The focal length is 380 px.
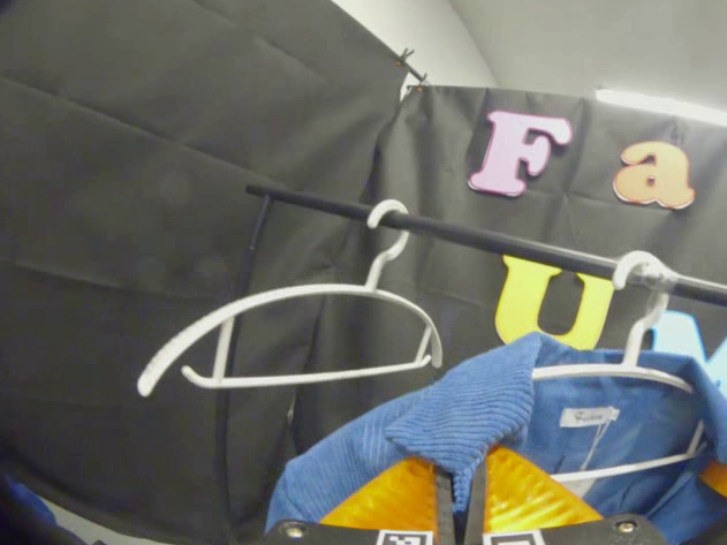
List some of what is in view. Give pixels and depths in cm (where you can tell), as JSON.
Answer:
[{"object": "blue corduroy garment", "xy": [462, 417]}, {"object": "black rail", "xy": [521, 247], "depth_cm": 27.0}, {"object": "empty white hanger", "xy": [289, 337]}]

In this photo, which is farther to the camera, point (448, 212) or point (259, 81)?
point (448, 212)

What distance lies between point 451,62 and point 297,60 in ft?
5.484

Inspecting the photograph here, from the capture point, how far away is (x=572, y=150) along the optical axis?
0.926 metres

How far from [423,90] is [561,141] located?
609mm

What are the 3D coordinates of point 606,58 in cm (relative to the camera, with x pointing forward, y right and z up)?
(186.5, 172.8, 186.5)

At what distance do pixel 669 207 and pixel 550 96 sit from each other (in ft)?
1.982

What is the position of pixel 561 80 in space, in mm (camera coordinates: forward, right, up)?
(2438, 1630, 1923)

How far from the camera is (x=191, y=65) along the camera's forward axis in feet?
2.334

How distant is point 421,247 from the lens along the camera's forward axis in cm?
104.9

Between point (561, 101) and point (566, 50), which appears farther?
point (566, 50)

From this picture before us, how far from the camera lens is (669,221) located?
2.382ft

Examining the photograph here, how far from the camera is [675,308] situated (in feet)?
2.170

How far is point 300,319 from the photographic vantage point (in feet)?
3.396

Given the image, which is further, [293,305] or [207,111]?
[293,305]

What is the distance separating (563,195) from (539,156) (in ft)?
0.550

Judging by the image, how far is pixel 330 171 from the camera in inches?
43.89

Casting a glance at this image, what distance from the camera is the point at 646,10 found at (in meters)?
1.160
